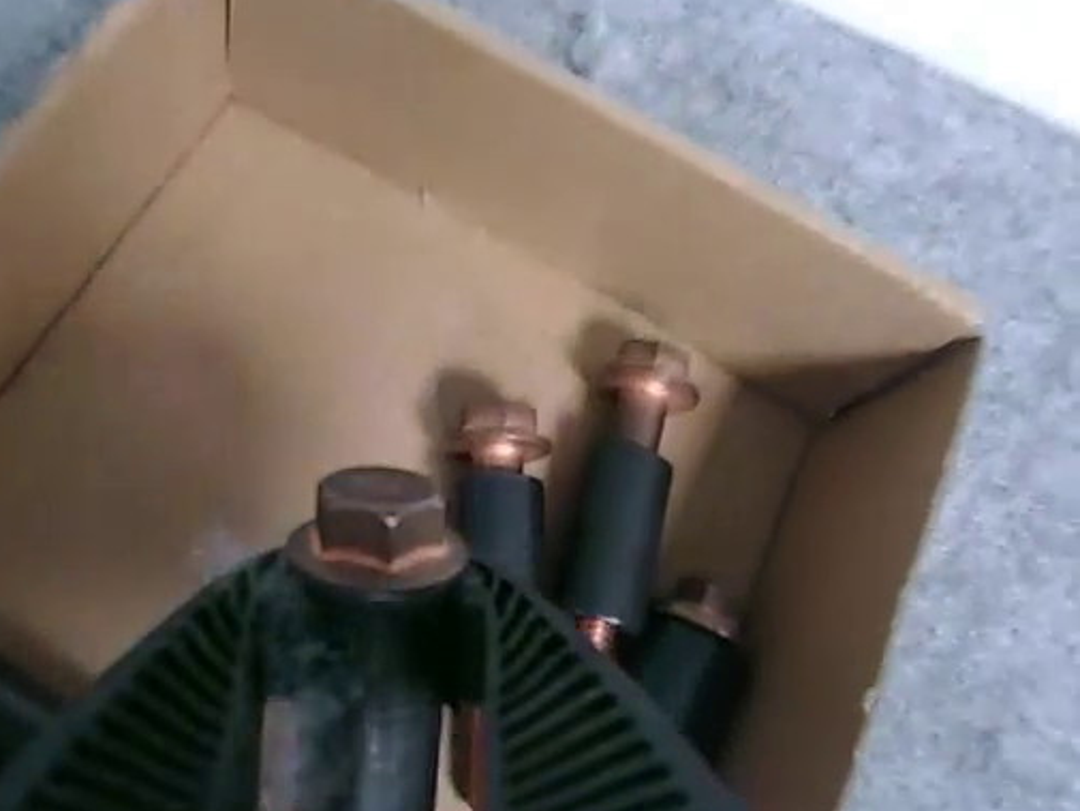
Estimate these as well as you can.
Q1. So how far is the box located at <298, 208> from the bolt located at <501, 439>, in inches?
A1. ~2.9 inches

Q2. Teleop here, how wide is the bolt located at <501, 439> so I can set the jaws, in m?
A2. ~0.019 metres

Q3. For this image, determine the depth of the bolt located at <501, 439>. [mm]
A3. ~198 millimetres

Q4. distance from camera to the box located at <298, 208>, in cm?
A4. ~22.5 centimetres

